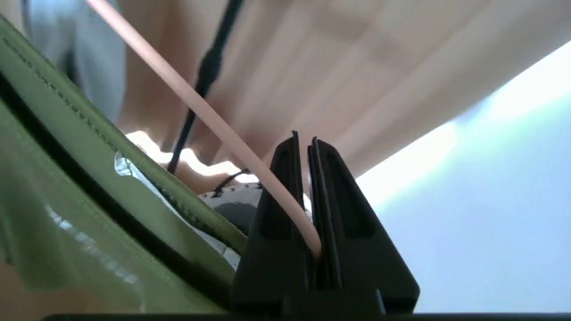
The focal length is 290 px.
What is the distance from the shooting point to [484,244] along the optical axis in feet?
2.461

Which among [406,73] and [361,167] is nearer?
[406,73]

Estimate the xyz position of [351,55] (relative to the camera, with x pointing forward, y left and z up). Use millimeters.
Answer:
(736, -174, 265)

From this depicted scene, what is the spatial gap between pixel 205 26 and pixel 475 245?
898mm

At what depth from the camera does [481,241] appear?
755 millimetres

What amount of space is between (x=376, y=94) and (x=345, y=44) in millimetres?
165

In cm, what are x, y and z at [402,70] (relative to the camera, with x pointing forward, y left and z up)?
(72.1, -29.8, 22.2)

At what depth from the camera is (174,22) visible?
71.8 centimetres

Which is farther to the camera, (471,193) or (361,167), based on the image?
(361,167)

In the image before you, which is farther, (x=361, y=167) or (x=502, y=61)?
(x=361, y=167)

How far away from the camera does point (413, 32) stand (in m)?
0.650

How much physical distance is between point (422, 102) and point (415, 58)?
0.135 metres

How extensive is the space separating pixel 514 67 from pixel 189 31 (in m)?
0.771

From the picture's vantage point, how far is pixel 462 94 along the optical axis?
2.380ft

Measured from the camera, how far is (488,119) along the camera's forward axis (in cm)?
72.9

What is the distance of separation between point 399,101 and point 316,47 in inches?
10.50

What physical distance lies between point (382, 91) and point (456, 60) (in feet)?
0.598

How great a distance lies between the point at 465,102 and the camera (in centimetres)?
73.8

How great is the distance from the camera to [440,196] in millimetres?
818

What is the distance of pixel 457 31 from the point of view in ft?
2.032

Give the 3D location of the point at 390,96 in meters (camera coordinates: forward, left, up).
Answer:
(0.785, -0.290, 0.171)
